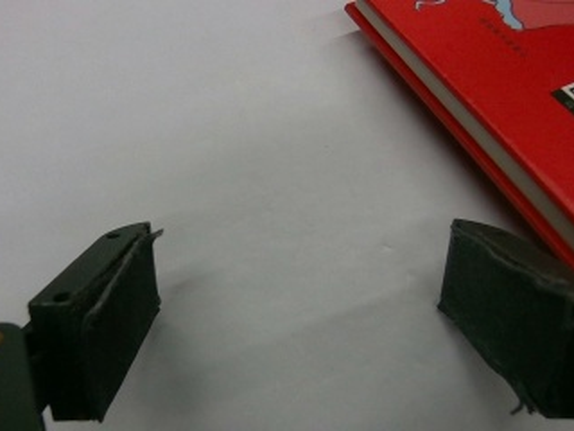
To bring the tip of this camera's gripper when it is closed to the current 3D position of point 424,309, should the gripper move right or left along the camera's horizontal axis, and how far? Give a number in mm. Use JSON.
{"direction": "right", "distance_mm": 32}

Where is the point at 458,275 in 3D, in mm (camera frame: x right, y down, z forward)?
(37, 13, 86)

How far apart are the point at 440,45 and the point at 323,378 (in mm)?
102

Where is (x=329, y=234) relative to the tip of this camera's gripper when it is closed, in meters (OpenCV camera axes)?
(0.008, -0.002, 0.002)

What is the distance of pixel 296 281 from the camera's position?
11.0 cm

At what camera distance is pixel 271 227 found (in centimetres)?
11.7

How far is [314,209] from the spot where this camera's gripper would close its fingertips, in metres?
0.01

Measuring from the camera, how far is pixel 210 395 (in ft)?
0.32

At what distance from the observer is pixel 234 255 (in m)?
0.11

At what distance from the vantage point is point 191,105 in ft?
0.46

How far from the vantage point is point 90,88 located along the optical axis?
0.475ft

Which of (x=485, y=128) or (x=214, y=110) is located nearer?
(x=485, y=128)

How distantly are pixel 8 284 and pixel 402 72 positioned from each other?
139 mm

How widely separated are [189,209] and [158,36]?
8.3cm

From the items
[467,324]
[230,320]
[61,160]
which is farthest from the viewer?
[61,160]

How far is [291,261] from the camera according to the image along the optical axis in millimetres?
112

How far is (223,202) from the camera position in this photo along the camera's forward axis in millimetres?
122

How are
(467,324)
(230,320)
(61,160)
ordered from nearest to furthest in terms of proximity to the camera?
(467,324), (230,320), (61,160)

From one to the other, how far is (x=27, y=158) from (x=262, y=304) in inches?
3.82

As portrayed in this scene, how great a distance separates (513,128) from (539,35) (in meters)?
0.04

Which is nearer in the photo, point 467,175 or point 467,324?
point 467,324

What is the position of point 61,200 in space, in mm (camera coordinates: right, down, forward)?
(-73, -5, 123)

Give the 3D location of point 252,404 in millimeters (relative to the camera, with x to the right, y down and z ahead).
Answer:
(-9, 47, 96)

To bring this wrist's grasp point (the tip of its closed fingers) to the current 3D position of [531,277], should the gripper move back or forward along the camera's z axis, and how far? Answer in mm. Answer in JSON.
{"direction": "back", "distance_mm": 47}

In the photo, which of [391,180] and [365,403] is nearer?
[365,403]

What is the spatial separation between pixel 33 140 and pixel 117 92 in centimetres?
3.4

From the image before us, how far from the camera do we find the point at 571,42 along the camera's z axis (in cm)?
11.6
